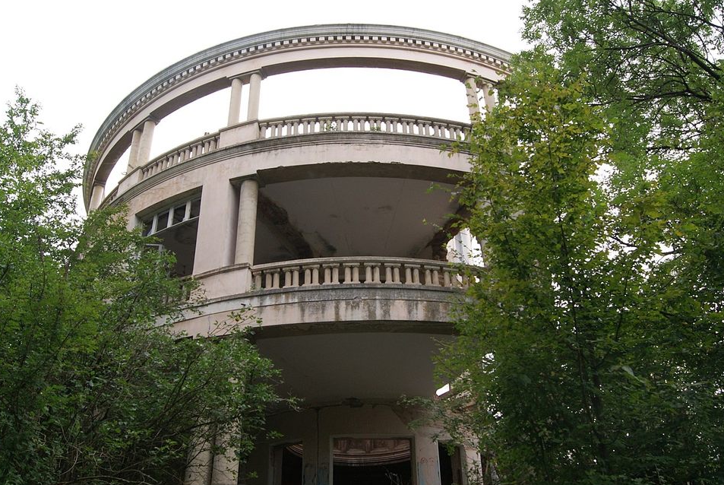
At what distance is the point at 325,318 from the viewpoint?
39.0 feet

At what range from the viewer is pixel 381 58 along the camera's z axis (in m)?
17.0

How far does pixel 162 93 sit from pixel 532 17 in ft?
36.7

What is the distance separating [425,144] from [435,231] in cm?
328

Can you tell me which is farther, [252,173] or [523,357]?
[252,173]

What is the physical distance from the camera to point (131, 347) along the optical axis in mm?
8526

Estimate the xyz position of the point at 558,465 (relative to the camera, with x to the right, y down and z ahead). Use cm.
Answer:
(167, 189, 518)

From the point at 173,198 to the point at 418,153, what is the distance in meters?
6.15

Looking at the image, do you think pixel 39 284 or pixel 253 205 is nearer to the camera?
pixel 39 284

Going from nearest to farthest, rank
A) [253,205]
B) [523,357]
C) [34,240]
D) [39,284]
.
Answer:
[523,357] → [39,284] → [34,240] → [253,205]

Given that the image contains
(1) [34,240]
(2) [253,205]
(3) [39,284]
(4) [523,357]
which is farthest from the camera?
(2) [253,205]

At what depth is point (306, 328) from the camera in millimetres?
12063

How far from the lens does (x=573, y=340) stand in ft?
16.7

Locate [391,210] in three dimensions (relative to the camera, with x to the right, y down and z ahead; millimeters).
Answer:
(784, -828, 16370)

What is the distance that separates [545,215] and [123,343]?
595 cm

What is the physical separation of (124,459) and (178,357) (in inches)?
63.3

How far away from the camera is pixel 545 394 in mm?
5203

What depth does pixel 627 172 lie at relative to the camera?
28.8ft

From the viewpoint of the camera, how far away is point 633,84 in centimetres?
1092

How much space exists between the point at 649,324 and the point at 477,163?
2.41 metres

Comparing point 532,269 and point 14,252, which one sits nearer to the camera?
point 532,269

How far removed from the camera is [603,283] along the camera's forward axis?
17.6 feet

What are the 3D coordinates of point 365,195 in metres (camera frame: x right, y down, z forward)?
(0.08, -1.18, 15.75)
